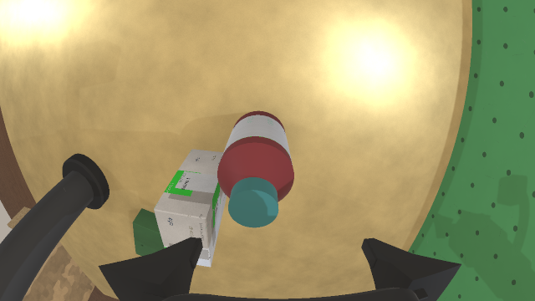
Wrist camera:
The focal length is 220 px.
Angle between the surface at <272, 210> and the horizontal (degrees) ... 0
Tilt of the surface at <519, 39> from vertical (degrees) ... 0
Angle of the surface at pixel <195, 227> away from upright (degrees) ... 90
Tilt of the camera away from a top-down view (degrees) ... 26
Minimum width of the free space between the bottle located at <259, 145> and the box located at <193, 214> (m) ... 0.010
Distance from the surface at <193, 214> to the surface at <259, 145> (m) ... 0.068
